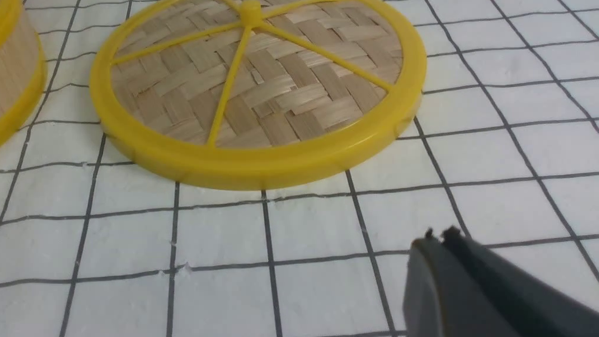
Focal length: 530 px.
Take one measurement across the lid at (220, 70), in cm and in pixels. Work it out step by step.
True size ≈ 20.3 cm
Edges: (111, 89), (417, 38)
Size in pixels = √((417 − 111)² + (89 − 38)²) = 310 px
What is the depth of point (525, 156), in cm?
29.7
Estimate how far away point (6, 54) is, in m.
0.337
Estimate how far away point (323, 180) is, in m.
0.297
